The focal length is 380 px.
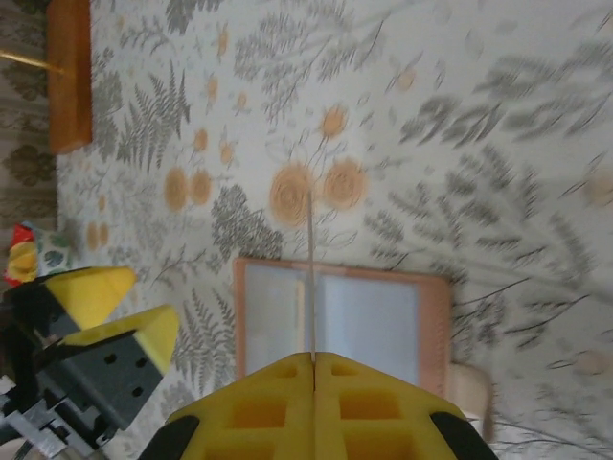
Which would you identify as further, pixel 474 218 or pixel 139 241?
pixel 139 241

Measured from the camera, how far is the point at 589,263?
0.465ft

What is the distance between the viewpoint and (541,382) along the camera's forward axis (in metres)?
0.153

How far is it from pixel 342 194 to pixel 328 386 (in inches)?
6.10

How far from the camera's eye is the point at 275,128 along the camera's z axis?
25.4 cm

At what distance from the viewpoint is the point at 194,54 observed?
317mm

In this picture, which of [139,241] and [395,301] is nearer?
[395,301]

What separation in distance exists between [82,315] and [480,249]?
0.297 m

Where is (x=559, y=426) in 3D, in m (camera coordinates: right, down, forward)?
(0.101, 0.079, 0.149)

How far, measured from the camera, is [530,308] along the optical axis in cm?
15.5

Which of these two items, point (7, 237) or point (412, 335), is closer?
point (412, 335)

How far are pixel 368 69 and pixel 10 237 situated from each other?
650 mm

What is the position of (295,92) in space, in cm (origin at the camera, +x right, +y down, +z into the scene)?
(-0.9, -8.9, 24.1)

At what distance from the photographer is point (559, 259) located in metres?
0.148

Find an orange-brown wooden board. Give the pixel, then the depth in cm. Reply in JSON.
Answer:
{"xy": [70, 71], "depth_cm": 47.5}

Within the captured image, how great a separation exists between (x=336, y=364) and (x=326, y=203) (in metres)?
0.151

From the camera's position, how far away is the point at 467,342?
172 mm

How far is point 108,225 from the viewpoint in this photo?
444mm
